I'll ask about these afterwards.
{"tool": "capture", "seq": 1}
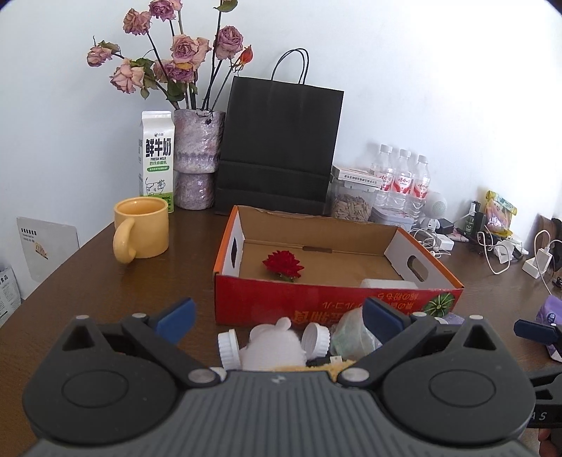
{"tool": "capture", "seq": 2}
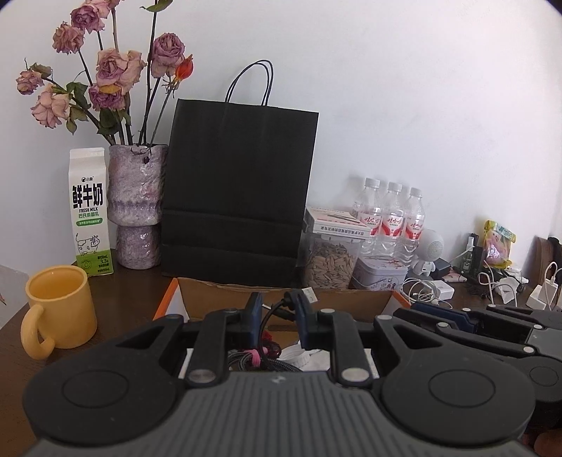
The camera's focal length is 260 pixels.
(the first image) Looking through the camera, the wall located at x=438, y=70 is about 57 cm away.
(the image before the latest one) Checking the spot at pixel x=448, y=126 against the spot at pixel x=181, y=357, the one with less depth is the spot at pixel x=181, y=357.
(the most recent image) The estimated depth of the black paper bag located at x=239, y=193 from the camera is 45 cm.
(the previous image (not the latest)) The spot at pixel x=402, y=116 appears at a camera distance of 63 cm.
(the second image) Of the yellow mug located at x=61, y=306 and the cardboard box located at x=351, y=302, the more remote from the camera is the cardboard box.
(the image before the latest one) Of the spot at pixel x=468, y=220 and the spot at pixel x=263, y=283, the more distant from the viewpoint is the spot at pixel x=468, y=220.
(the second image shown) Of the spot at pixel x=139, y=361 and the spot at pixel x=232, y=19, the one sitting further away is the spot at pixel x=232, y=19.
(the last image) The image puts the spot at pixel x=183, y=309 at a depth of 33 cm.
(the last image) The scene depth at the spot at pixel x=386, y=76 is 50 cm.
